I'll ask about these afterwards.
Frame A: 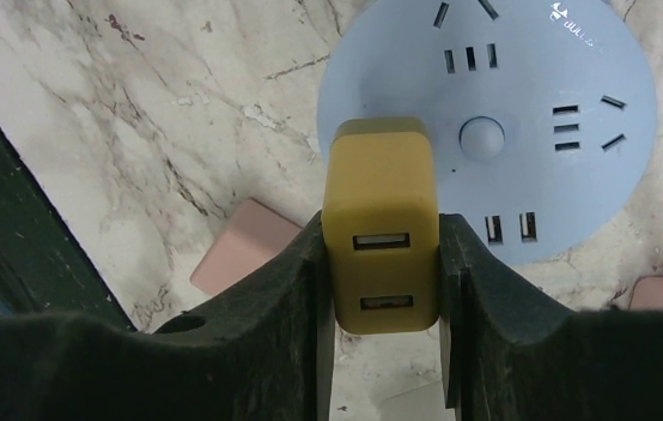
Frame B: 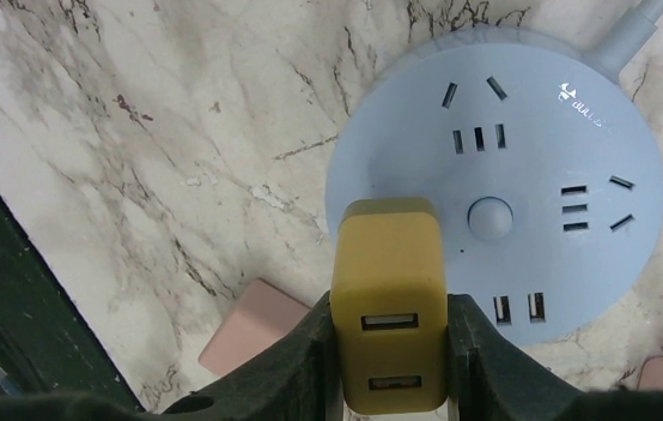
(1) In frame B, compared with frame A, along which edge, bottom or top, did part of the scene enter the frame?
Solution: top
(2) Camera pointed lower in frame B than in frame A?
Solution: no
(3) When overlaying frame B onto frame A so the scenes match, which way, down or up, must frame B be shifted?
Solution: up
